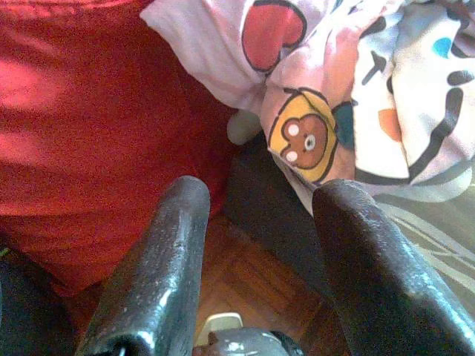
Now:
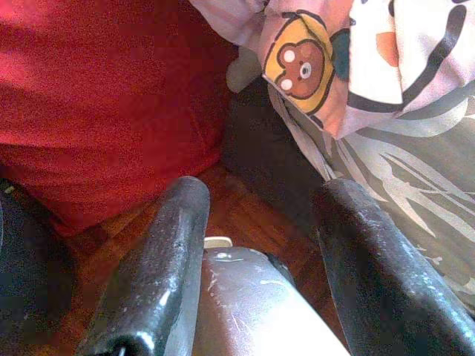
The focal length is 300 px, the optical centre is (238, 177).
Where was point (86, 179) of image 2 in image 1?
[88, 241]
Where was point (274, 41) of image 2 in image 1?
[277, 115]
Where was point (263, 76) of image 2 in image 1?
[269, 148]
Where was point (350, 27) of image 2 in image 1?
[353, 106]
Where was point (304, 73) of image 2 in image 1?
[309, 145]
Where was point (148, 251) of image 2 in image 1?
on the gripper
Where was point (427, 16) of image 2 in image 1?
[426, 97]
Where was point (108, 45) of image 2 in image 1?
[113, 115]
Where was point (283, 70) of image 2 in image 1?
[287, 143]
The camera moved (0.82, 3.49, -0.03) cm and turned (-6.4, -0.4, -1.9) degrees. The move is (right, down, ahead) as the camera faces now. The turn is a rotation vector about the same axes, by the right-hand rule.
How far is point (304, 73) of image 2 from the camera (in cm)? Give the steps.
Match in image 1: (309, 145)
Lens distortion: small
Without the rotation = (309, 145) rotated by (6.4, 0.4, 1.9) degrees = (314, 113)
Disparity in y = 113 − 73 = 40 px
Pixels from centre = 113 − 177 = -64 px
Depth = (focal length × move down − pixels from centre × move ahead) / disparity = (300 × 3.49 − (-64) × (-0.03)) / 40 = (1047 − 1.92) / 40 = 1045.08 / 40 = 26.1 cm
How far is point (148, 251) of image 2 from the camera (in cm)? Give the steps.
Match in image 1: it moves with the camera, so can't triangulate
Depth ≈ 6.2 cm
